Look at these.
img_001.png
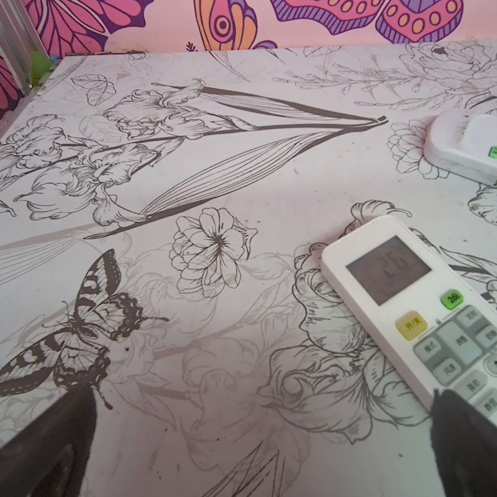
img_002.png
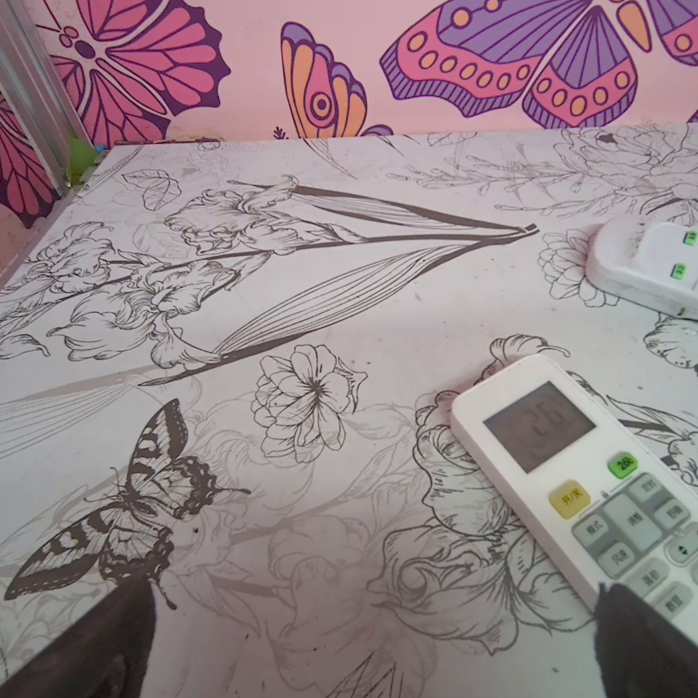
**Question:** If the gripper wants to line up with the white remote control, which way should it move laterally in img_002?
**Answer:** right

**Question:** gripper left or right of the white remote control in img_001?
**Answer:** left

